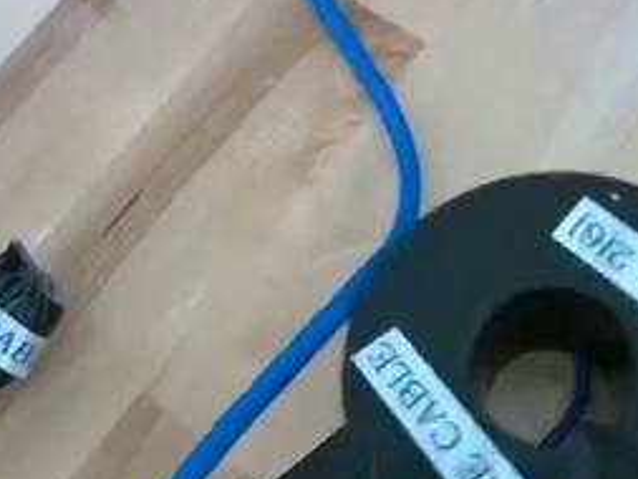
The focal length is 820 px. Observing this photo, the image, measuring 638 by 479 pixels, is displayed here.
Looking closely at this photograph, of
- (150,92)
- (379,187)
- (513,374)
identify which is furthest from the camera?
(150,92)

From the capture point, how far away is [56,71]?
21.1 centimetres

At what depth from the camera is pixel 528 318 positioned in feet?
0.449

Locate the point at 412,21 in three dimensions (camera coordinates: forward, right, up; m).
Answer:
(0.197, 0.022, 0.051)

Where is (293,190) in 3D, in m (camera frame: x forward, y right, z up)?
(0.185, -0.005, 0.010)

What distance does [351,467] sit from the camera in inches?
3.45

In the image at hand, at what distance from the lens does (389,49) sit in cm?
19.5

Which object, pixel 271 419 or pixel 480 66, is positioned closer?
pixel 271 419

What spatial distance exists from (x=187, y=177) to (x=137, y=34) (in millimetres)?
44

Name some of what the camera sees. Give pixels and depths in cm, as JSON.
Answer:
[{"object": "black spool", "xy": [561, 381], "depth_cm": 15.3}]

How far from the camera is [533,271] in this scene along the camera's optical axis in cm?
12.8

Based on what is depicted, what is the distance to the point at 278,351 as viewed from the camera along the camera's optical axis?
0.170 m

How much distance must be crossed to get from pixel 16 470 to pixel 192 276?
0.055 metres

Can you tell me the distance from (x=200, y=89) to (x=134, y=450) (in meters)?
0.086

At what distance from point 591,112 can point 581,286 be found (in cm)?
6.7

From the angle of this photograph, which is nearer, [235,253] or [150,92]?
[235,253]

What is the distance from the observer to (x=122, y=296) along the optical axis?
0.182 meters

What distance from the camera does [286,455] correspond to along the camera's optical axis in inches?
6.33
